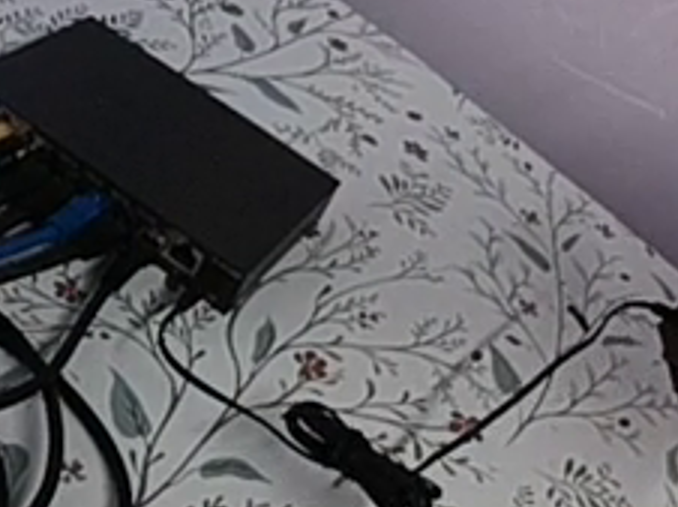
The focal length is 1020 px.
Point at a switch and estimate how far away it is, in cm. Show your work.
Pixel: (148, 157)
Edge pixels: (5, 53), (299, 238)
Span in pixels = √((299 - 5)² + (238 - 53)²) = 347 px
Actual span ≈ 16.4 cm
Depth = focal length · actual span / span in pixels = 1020 · 16.4 / 347 = 48.2 cm
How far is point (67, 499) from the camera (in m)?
0.337
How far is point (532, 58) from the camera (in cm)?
71.2
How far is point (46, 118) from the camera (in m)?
0.440
